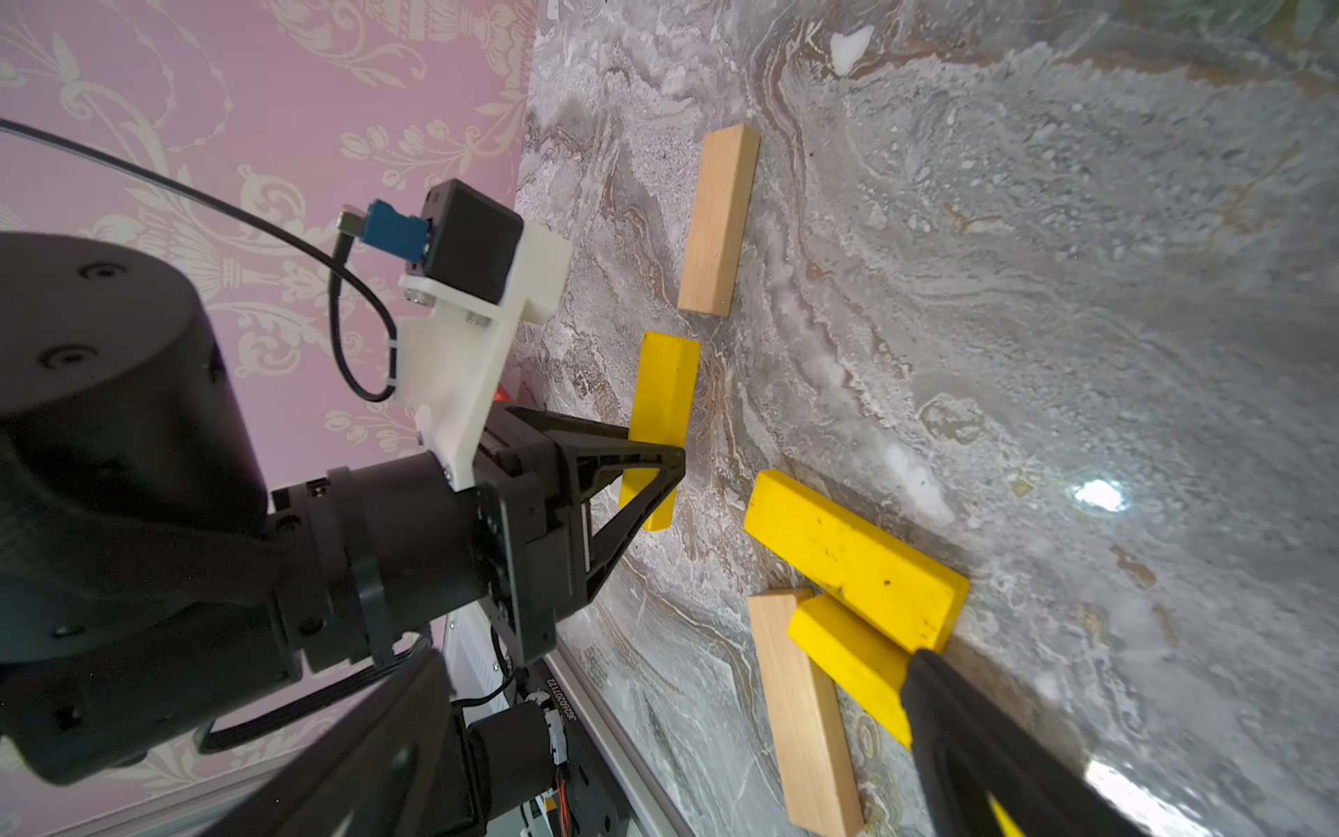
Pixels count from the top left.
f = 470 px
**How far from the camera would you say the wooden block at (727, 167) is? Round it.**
About 10 inches.

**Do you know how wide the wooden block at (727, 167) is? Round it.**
About 1 inch.

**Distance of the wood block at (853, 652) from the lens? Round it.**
About 7 inches.

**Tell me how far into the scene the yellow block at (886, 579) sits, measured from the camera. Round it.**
About 7 inches.

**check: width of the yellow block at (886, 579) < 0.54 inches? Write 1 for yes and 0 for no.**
0

